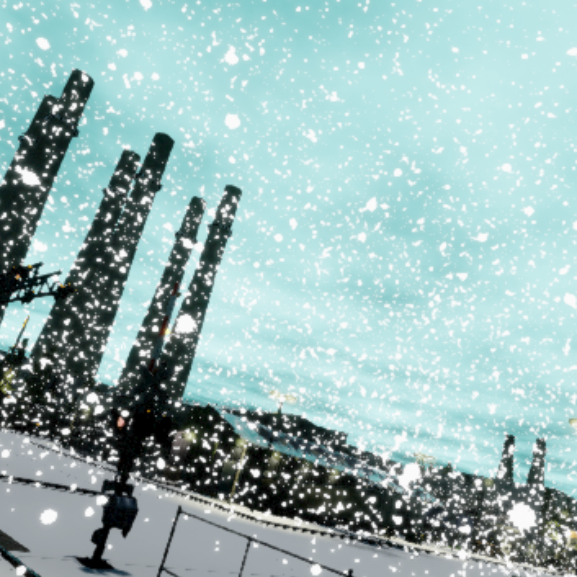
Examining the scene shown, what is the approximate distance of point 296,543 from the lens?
29205 mm

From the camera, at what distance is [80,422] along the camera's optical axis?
224 ft

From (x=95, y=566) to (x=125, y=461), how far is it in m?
2.47

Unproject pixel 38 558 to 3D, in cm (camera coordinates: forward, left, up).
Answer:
(1153, 561, -618)

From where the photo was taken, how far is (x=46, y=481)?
87.5ft

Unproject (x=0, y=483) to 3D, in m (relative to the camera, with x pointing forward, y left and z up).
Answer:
(24.17, 13.20, -9.22)

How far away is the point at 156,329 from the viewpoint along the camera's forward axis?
13.1 m

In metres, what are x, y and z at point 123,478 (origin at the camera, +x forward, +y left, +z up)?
(12.79, 4.07, -4.82)

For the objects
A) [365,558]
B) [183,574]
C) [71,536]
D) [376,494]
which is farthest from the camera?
[376,494]

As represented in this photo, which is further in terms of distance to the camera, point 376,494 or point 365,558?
point 376,494

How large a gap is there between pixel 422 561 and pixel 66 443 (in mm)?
49937

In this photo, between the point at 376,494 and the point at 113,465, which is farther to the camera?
the point at 113,465

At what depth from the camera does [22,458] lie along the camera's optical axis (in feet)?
122

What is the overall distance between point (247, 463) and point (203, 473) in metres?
5.33

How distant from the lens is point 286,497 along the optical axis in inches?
1946

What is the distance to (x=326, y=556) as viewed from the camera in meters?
26.5

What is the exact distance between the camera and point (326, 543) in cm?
3346

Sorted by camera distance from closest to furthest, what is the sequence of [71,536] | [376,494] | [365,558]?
[71,536] < [365,558] < [376,494]

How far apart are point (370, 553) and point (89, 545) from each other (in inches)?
974

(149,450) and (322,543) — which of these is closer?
(322,543)

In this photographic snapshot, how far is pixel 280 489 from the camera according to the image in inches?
1988

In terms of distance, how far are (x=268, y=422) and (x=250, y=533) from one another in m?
26.2

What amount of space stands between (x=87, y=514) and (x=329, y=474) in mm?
54833
